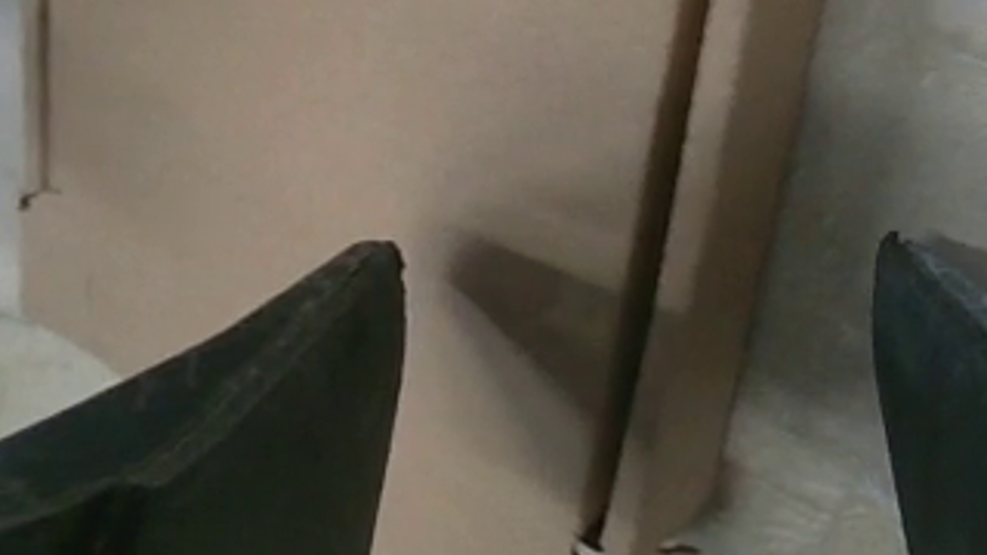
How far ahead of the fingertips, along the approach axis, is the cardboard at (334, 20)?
3.0 cm
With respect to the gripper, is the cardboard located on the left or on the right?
left
